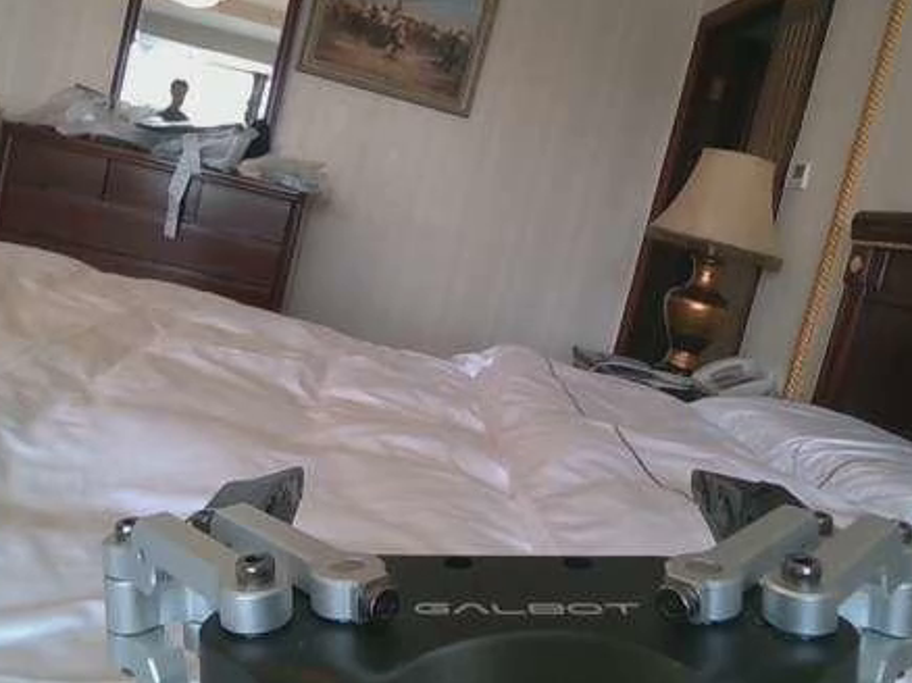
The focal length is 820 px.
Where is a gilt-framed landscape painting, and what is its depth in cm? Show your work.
Location: (400, 26)
Edges: (314, 2), (485, 51)
Size in the image = √((485 - 314)² + (51 - 2)²) = 178 px
Physical size ≈ 79.6 cm
Depth = focal length × physical size / size in the image = 820 × 79.6 / 178 = 366.7 cm
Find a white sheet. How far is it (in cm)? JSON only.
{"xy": [7, 396], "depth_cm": 87.9}
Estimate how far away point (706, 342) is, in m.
2.639
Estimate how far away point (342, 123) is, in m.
3.740
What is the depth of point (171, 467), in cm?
81.9
